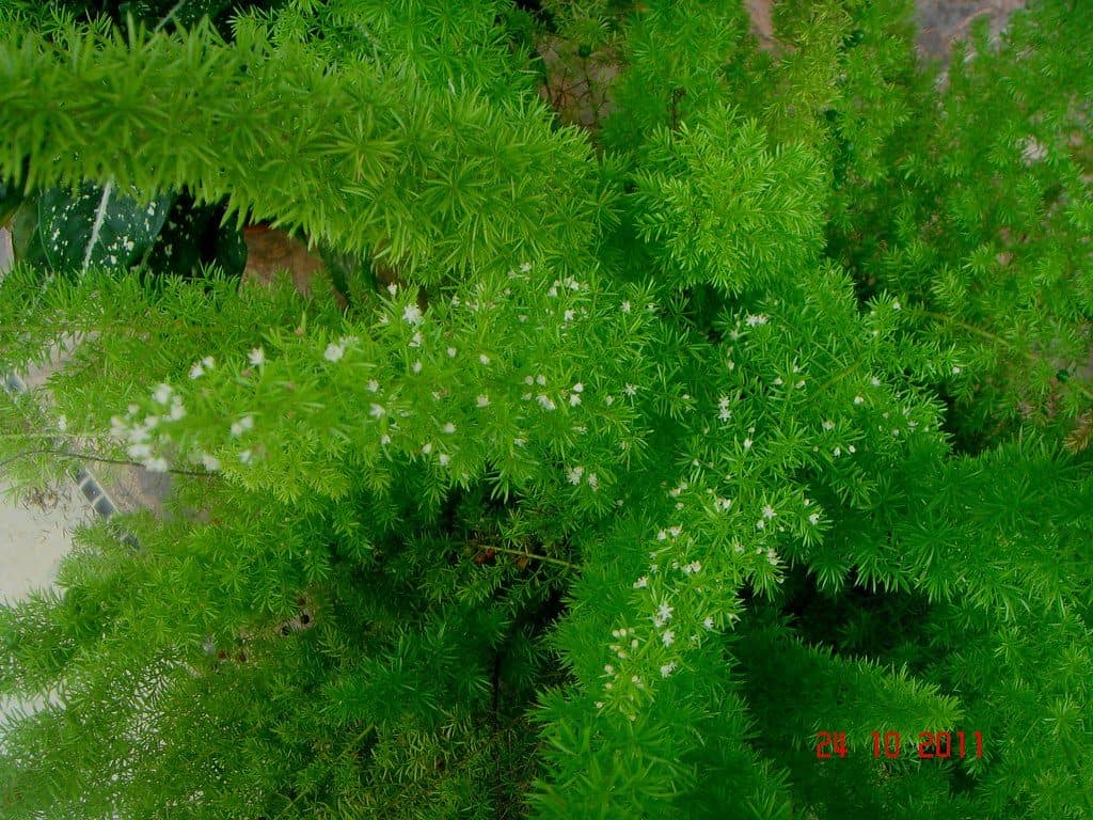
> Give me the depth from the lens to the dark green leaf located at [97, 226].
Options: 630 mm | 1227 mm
630 mm
